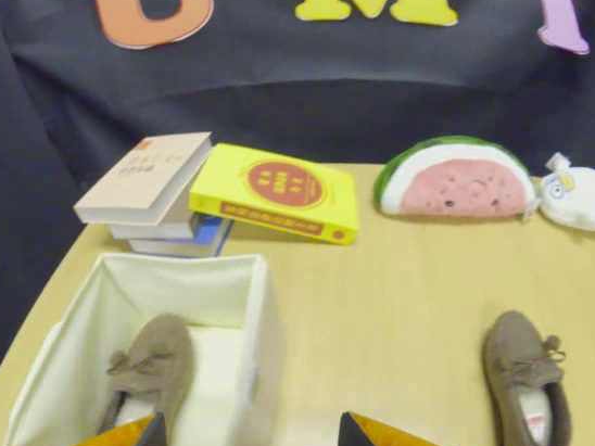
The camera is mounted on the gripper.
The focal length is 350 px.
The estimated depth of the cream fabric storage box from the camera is 376 mm.
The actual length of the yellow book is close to 267 mm.
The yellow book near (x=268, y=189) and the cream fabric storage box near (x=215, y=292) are 256 mm apart.
